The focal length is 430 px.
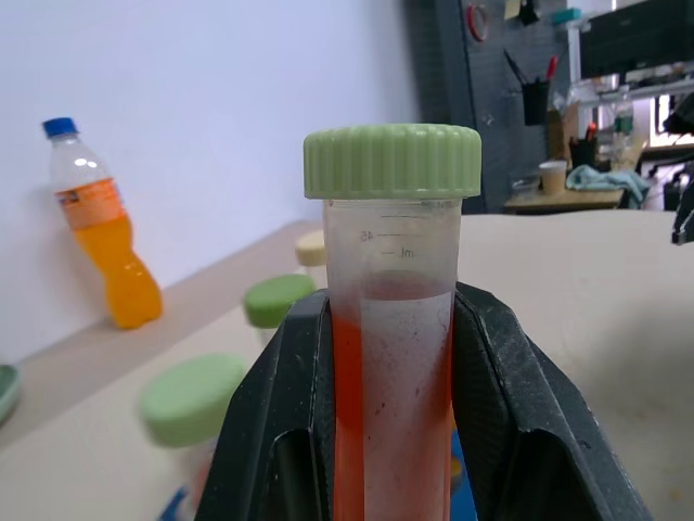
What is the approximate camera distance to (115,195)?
1.594 feet

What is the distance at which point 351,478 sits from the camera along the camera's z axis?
0.298 feet

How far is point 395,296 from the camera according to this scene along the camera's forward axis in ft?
0.255

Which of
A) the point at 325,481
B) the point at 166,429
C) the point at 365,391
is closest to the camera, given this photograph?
the point at 325,481

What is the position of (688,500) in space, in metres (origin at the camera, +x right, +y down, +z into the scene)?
(0.148, 0.104, 0.183)

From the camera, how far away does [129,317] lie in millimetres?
510

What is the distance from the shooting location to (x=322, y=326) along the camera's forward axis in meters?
0.081

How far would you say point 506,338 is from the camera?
0.072 meters

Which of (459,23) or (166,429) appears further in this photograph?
(459,23)

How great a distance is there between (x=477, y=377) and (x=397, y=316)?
1.7 centimetres

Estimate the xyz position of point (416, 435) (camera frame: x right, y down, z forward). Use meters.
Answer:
(0.014, 0.035, 0.085)

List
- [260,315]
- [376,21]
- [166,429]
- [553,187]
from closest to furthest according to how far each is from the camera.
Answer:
[166,429], [260,315], [376,21], [553,187]

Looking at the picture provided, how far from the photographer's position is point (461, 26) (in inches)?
39.34

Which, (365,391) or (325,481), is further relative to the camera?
(365,391)

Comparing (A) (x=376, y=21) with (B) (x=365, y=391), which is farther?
(A) (x=376, y=21)

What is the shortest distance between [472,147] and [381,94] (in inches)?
40.31

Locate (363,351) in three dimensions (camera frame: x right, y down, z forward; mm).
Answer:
(3, 17, 81)

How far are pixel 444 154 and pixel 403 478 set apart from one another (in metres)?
0.065

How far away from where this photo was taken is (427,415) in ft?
0.277

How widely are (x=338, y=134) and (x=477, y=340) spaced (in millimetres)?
42

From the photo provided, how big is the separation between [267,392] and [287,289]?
0.450 ft

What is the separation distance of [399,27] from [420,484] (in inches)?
46.76

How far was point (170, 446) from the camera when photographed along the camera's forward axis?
0.131 metres
